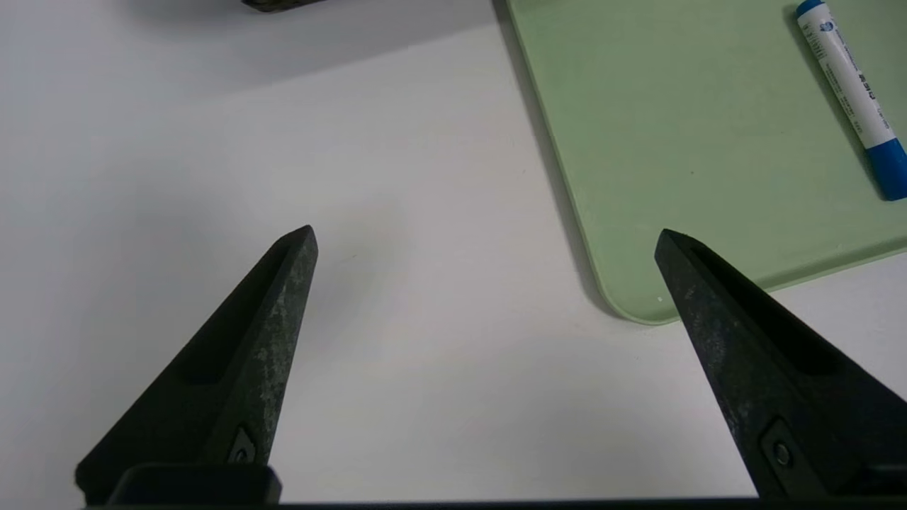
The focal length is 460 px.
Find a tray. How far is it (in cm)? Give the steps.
Pixel: (637, 141)
Opposite edges: (560, 171), (829, 86)
Size in pixels = √((829 − 560)² + (171 − 86)²) = 282 px
Physical size ≈ 19.8 cm
Depth = focal length × physical size / size in pixels = 460 × 19.8 / 282 = 32.3 cm
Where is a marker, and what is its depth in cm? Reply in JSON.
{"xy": [850, 93], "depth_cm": 29.6}
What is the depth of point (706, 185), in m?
0.302
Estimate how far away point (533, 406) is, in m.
0.288
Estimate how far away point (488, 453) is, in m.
0.285
